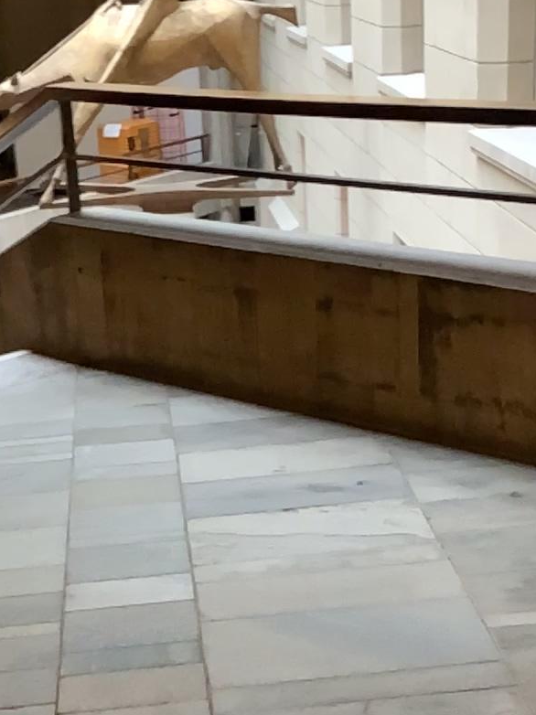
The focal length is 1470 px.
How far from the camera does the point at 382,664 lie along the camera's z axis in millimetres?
2915

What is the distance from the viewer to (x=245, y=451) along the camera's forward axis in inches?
164

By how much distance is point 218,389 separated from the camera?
4690 millimetres

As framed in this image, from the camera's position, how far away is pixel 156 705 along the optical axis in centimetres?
282

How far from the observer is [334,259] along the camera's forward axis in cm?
431

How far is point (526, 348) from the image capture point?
3.89m
